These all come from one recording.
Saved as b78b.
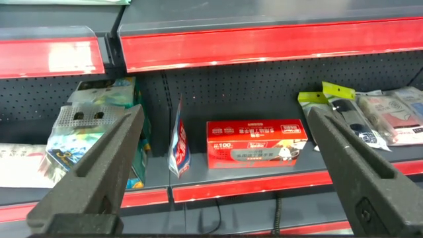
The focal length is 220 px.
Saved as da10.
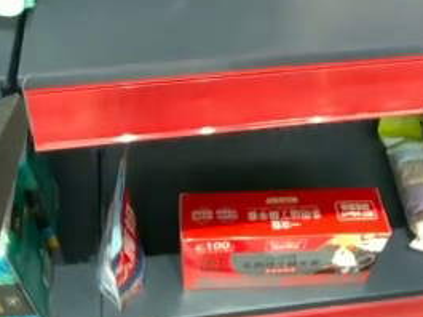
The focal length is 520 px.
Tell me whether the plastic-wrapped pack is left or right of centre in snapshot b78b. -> right
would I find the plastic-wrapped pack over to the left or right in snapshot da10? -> left
